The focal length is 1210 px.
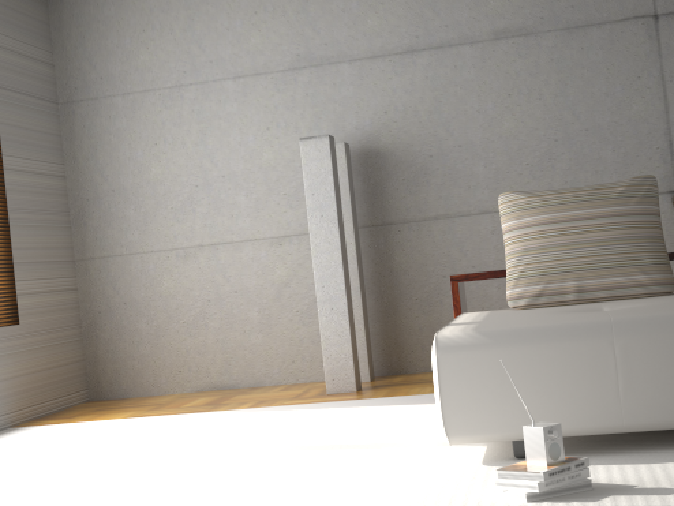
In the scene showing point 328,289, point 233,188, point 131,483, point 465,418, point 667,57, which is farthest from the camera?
point 233,188

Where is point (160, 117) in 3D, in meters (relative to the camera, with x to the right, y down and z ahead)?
(-1.34, -1.02, 9.07)

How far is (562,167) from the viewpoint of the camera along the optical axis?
855 cm

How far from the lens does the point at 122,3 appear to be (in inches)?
359

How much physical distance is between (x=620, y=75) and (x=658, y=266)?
117 inches

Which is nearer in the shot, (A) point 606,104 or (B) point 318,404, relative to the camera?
(B) point 318,404

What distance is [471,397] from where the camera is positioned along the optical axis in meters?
4.70

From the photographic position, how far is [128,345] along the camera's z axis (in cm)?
913

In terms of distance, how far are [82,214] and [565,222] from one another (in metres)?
4.42

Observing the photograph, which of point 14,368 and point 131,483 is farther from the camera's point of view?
point 14,368

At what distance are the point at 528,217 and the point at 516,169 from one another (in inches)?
101

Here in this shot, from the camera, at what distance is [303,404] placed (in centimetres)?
746

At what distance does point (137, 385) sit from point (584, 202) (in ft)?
14.1

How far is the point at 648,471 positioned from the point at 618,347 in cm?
53

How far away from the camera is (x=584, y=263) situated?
5.88 m

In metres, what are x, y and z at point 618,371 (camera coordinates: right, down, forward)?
(1.05, 0.45, 4.60)

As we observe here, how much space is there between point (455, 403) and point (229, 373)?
14.7ft

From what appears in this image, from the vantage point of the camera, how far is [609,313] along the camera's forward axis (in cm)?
495

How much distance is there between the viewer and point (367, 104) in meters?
8.80

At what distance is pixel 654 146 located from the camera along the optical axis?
845cm

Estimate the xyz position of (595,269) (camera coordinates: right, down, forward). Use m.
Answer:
(1.24, 0.08, 5.86)

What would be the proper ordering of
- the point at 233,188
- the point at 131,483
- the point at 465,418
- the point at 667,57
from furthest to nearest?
the point at 233,188, the point at 667,57, the point at 131,483, the point at 465,418

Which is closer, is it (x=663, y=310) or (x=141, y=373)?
(x=663, y=310)
